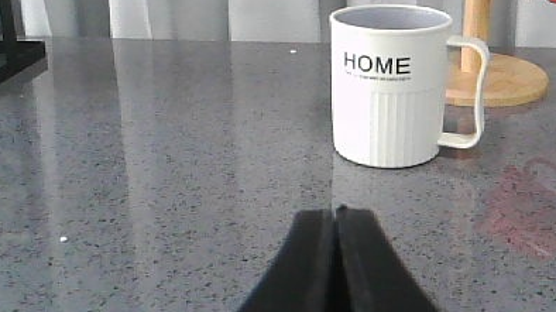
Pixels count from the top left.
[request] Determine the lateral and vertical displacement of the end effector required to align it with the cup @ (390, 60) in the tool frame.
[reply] right by 0.032 m, down by 0.063 m
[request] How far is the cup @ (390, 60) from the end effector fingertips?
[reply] 0.326 m
